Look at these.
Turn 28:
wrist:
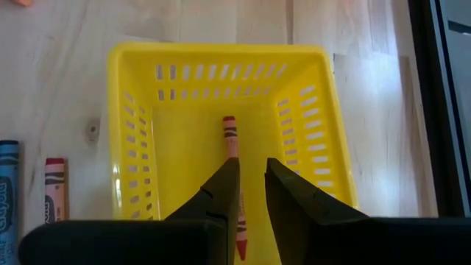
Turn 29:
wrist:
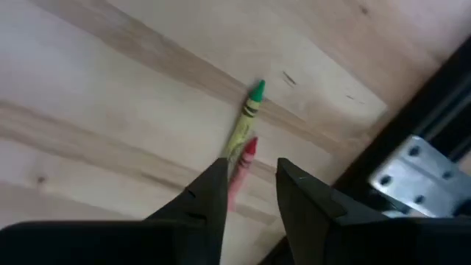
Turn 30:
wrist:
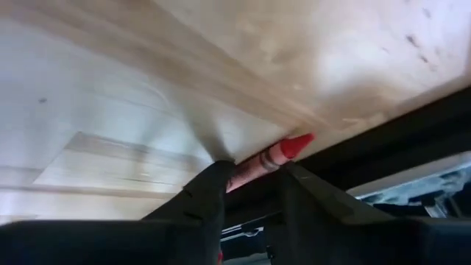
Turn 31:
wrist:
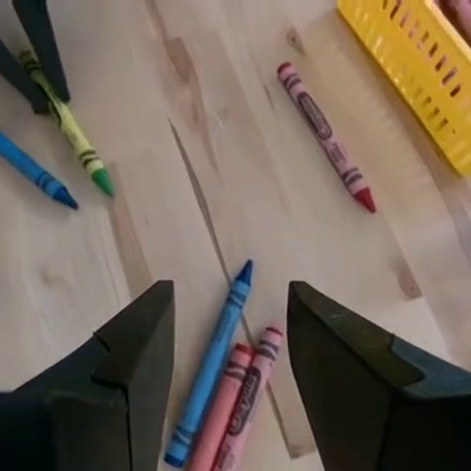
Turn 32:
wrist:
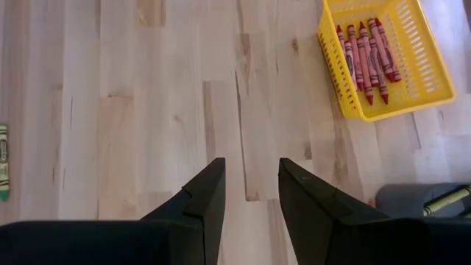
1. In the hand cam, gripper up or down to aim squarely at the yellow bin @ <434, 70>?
Up.
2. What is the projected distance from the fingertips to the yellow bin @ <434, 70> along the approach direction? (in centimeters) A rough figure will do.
Around 18 centimetres.
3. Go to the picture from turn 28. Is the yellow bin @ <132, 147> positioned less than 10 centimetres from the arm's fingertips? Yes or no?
Yes.
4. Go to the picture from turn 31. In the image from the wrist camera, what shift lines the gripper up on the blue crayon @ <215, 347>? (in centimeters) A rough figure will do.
0 centimetres to the left, 6 centimetres down.
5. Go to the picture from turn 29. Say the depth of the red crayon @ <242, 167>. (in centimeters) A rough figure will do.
Around 18 centimetres.
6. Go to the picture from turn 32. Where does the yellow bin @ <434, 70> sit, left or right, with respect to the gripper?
Right.
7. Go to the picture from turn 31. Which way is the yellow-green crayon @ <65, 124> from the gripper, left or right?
Left.
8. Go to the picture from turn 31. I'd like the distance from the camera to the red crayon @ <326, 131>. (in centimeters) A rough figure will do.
Around 22 centimetres.
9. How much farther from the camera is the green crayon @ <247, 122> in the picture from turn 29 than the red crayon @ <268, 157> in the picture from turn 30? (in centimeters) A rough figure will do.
6 centimetres.
